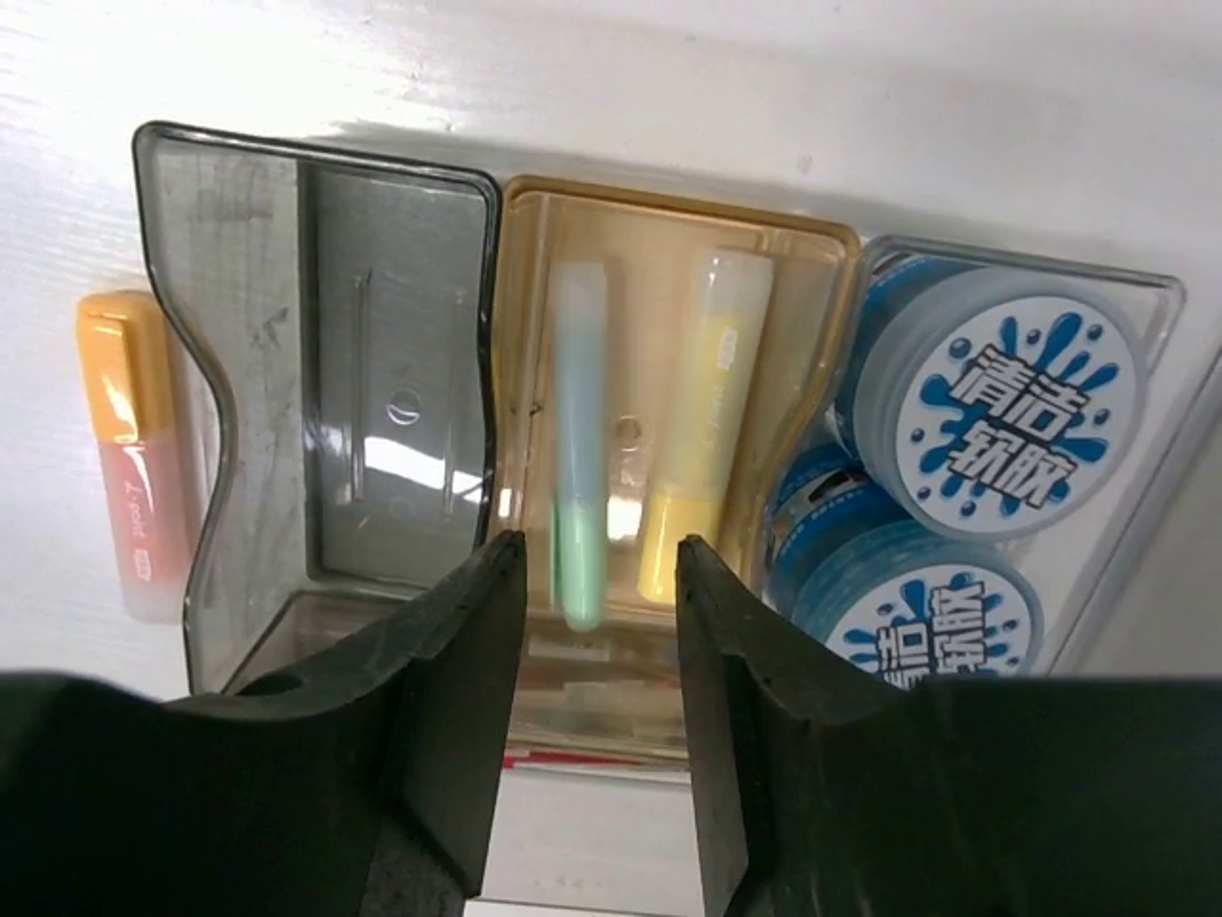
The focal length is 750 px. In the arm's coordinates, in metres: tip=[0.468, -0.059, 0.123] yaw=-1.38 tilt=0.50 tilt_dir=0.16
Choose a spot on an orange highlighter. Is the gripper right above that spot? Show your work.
Orange highlighter: at (121, 325)
Going straight down, the gripper lands at: (605, 406)
Gap right in the image ≈ -0.144 m
Gap up in the image ≈ 0.027 m
Image right, in the arm's axes = (cos(yaw), sin(yaw)) = (cos(-1.38), sin(-1.38)) = (0.190, -0.982)
Image up, in the arm's axes = (-sin(yaw), cos(yaw)) = (0.982, 0.190)
Move = gap right × image right + gap up × image up = -0.144 × (0.190, -0.982) + 0.027 × (0.982, 0.190) = (-0.001, 0.147) m
New position = tip + move = (0.468, -0.059) + (-0.001, 0.147) = (0.467, 0.088) m
Distance to move = √((-0.001)² + 0.147²) = 0.147 m
Lined up (within 0.02 m)? 0.147 ≥ 0.02, so no
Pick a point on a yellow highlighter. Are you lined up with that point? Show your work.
Yellow highlighter: at (732, 287)
Going straight down, the gripper lands at: (605, 406)
Gap right in the image ≈ 0.038 m
Gap up in the image ≈ 0.037 m
Image right, in the arm's axes = (cos(yaw), sin(yaw)) = (cos(-1.38), sin(-1.38)) = (0.190, -0.982)
Image up, in the arm's axes = (-sin(yaw), cos(yaw)) = (0.982, 0.190)
Move = gap right × image right + gap up × image up = 0.038 × (0.190, -0.982) + 0.037 × (0.982, 0.190) = (0.044, -0.030) m
New position = tip + move = (0.468, -0.059) + (0.044, -0.030) = (0.512, -0.089) m
Distance to move = √(0.044² + (-0.030)²) = 0.053 m
Lined up (within 0.02 m)? 0.053 ≥ 0.02, so no
